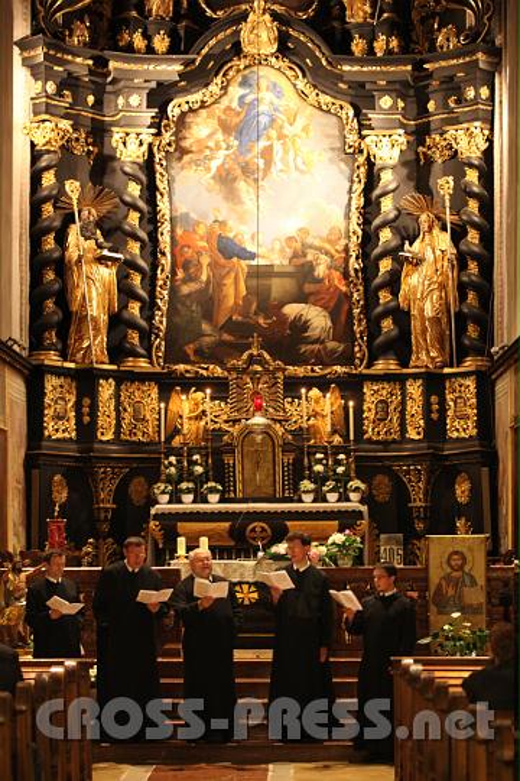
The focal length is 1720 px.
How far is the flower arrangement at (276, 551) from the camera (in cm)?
1742.2
